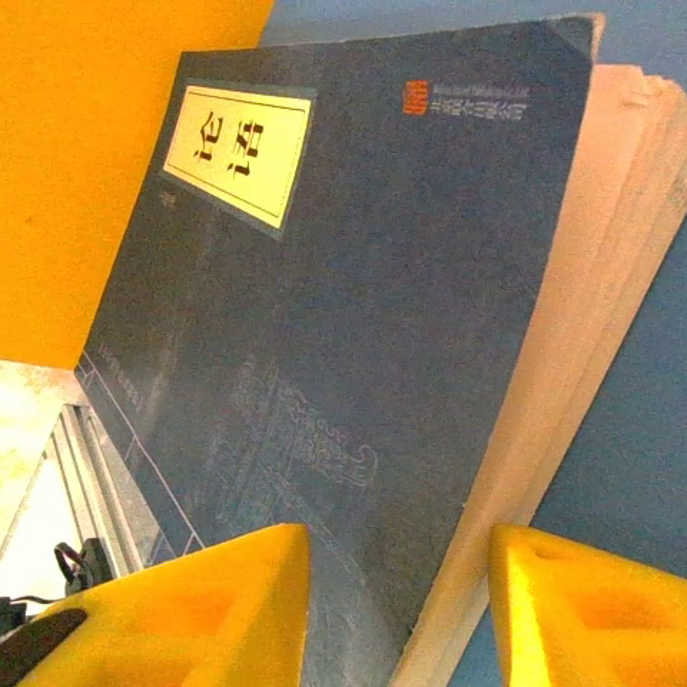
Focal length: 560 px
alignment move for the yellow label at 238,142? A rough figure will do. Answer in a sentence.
The planar move that aligns the end effector with the yellow label at 238,142 is 0.04 m left and 0.05 m up.

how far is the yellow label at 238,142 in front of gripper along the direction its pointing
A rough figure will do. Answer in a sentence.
Along the tool axis, the yellow label at 238,142 sits beyond the tool tip by 0.09 m.

